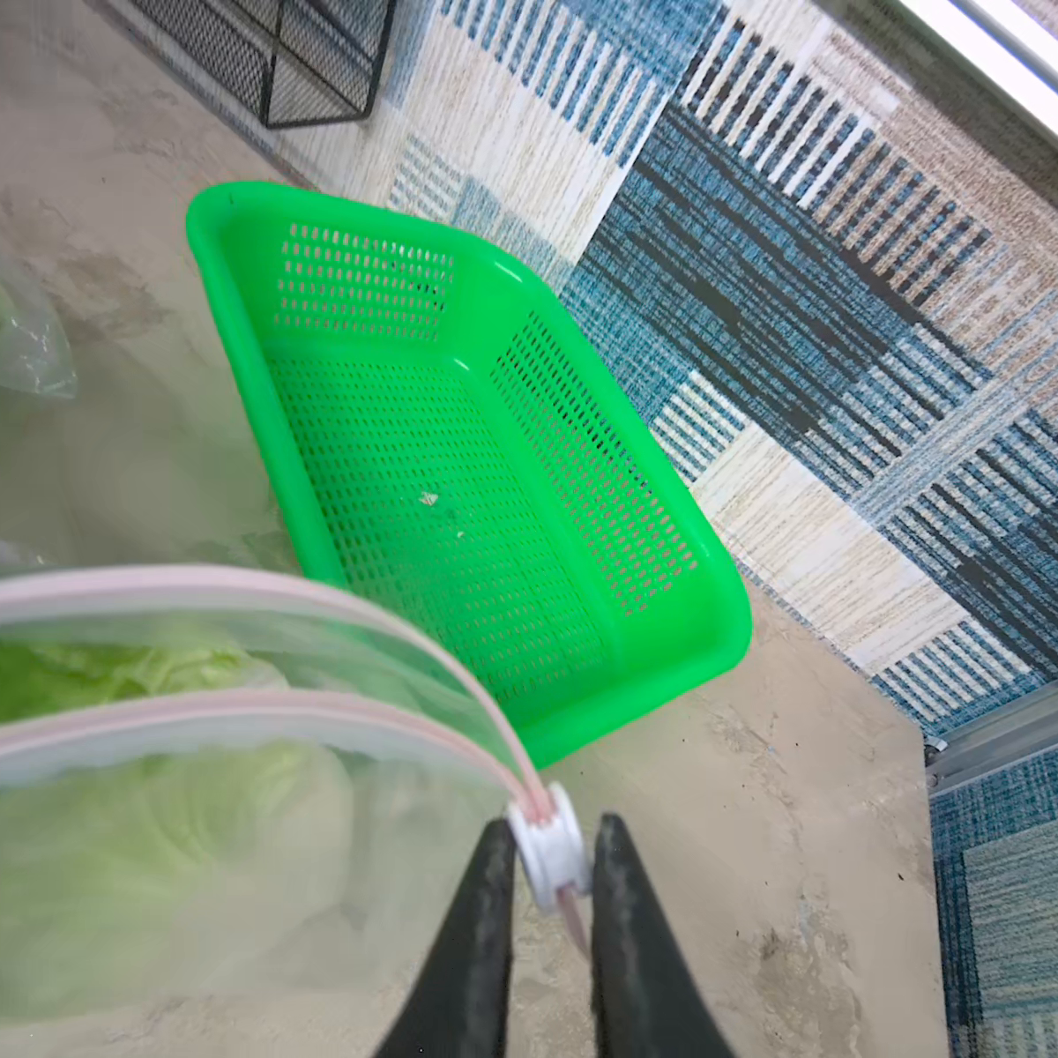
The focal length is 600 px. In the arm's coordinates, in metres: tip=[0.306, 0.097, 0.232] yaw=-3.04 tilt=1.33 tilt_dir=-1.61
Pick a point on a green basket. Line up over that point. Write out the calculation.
Green basket: at (486, 497)
Where the gripper would land: (559, 862)
Offset right in the image ~ 0.047 m, after correcting for the viewing angle (in raw pixels, the point is left of the landing spot)
Offset up in the image ~ 0.320 m
Image right, in the arm's axes = (cos(yaw), sin(yaw)) = (cos(-3.04), sin(-3.04)) = (-0.995, -0.101)
Image up, in the arm's axes = (-sin(yaw), cos(yaw)) = (0.101, -0.995)
Move = offset right * image right + offset up * image up = 0.047 * (-0.995, -0.101) + 0.320 * (0.101, -0.995) = (-0.014, -0.323) m
Goal = tip + move = (0.306, 0.097) + (-0.014, -0.323) = (0.292, -0.226) m
Length of the move = sqrt((-0.014)**2 + (-0.323)**2) = 0.323 m
Lined up already (within 0.02 m)? 0.323 >= 0.02, so no
